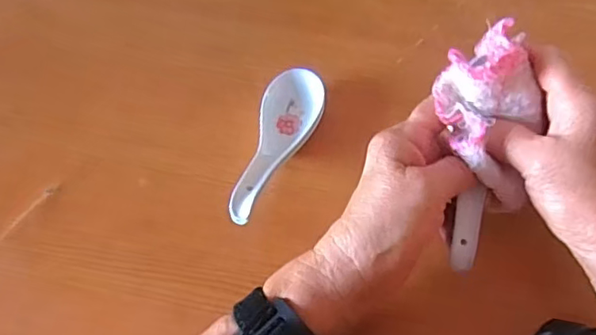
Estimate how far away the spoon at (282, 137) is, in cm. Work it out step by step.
Edge pixels: (297, 68), (245, 224)
Actual size parallel to the image plane ≈ 11.6 cm
Size in the image = √((297 - 245)² + (224 - 68)²) = 164 px
Focal length ≈ 570 px
Depth = focal length · actual size / size in the image = 570 · 11.6 / 164 = 40.3 cm
